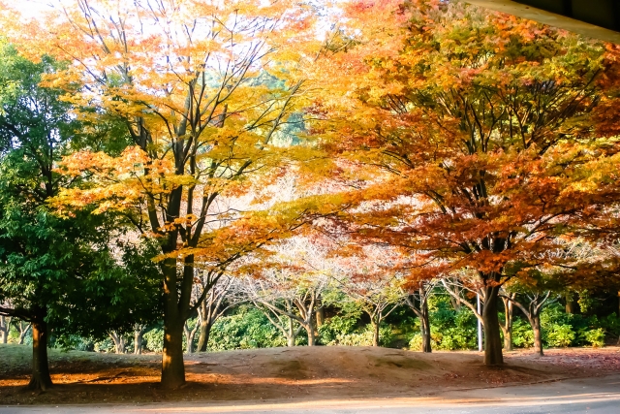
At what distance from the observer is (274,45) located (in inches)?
445

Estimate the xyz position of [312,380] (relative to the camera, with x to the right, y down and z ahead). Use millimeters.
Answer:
(61, 4382, 13656)

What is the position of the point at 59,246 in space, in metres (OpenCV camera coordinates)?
(-5.02, 0.80, 10.84)

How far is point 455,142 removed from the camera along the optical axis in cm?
1367

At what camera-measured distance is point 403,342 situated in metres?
25.1

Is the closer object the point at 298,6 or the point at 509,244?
the point at 298,6

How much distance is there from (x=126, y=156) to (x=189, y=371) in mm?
6314

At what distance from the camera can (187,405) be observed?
35.3 ft

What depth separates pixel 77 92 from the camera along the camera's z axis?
11031 millimetres

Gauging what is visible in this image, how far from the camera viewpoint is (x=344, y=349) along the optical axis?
1636cm

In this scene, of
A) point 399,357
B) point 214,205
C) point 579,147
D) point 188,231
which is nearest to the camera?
point 579,147

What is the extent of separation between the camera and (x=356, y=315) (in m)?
24.8

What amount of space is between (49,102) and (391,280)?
1262 centimetres

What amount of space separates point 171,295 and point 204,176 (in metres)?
3.28

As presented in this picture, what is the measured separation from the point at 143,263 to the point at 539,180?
8584 millimetres

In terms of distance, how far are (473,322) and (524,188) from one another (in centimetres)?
1397

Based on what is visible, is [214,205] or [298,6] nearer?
[298,6]

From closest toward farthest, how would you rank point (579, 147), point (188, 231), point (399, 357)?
1. point (579, 147)
2. point (188, 231)
3. point (399, 357)

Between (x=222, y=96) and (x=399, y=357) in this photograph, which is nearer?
(x=222, y=96)

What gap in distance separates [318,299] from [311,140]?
38.3 ft

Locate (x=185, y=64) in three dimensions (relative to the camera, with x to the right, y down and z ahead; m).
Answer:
(-2.41, -2.75, 10.45)

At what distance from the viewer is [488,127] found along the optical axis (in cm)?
1444

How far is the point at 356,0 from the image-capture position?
41.2 feet
